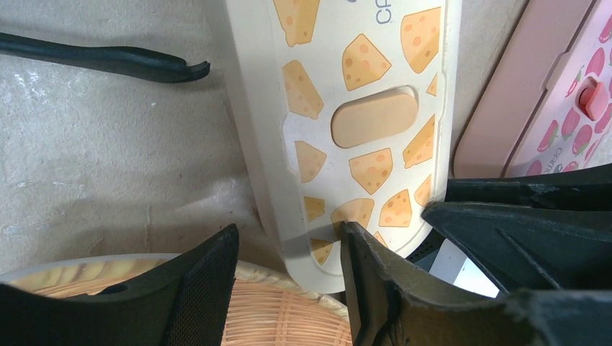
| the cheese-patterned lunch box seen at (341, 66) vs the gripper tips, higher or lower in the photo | higher |
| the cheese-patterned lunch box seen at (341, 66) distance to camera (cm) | 11.9 |
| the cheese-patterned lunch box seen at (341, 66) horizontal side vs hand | right |
